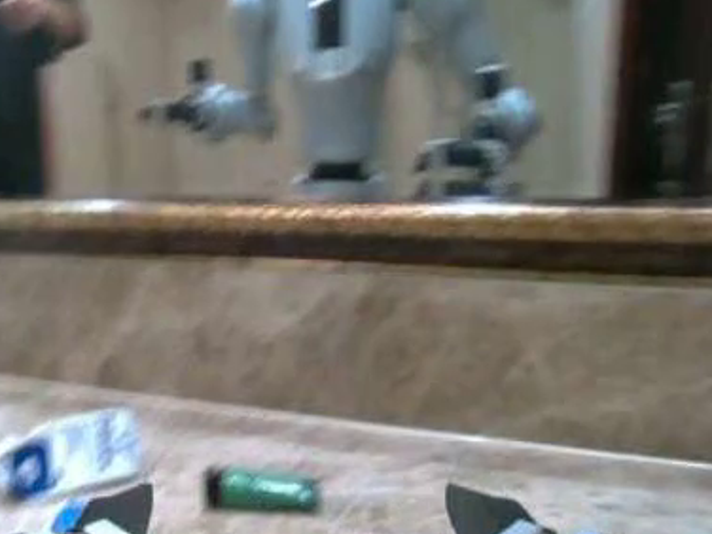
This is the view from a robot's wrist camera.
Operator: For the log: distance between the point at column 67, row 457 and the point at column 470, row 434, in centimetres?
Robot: roughly 39.2 centimetres
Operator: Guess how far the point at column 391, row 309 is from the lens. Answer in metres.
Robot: Somewhere near 0.633 metres.
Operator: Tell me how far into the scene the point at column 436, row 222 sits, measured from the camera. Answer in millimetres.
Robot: About 599 millimetres.
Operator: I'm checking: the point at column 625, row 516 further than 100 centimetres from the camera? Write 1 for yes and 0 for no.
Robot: 0
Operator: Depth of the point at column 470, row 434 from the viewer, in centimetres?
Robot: Depth: 63.5 centimetres.
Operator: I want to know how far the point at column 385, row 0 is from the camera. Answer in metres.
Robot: About 1.413 metres from the camera.
